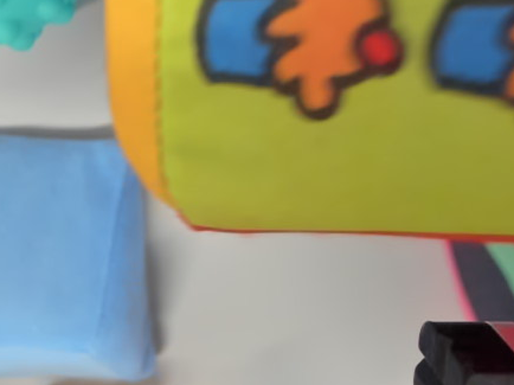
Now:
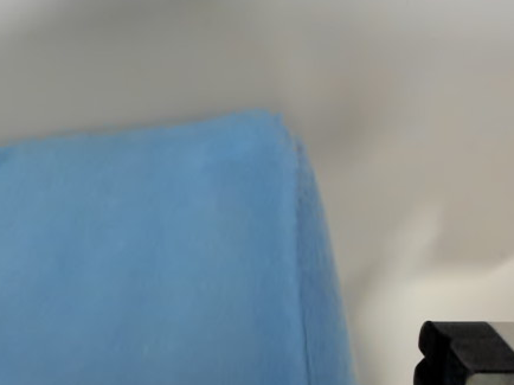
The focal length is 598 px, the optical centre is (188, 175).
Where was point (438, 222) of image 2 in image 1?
hidden
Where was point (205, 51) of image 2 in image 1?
[92, 99]
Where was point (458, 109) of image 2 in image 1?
hidden
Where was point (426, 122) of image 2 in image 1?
hidden
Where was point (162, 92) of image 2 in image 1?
[66, 117]
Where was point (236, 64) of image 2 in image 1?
[108, 108]
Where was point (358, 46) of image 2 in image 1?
hidden
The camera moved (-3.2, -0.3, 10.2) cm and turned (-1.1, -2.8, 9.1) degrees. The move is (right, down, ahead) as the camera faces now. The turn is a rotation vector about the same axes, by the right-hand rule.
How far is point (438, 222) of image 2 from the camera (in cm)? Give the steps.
In image 1: hidden, so can't triangulate
Depth by eye ≈ 12.7 cm
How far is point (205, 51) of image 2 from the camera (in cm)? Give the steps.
In image 1: (92, 99)
Lens distortion: small
With the camera's turn undone = (92, 99) rotated by (1.1, 2.8, -9.1) degrees = (110, 102)
Disparity in x = 110 − 205 = -95 px
Pixels from centre = 110 − 188 = -78 px
Depth = (focal length × move right − pixels from centre × move ahead) / disparity = (598 × (-3.2) − (-78) × 10.2) / (-95) = (-1913.6 − (-795.6)) / (-95) = -1118 / (-95) = 11.8 cm
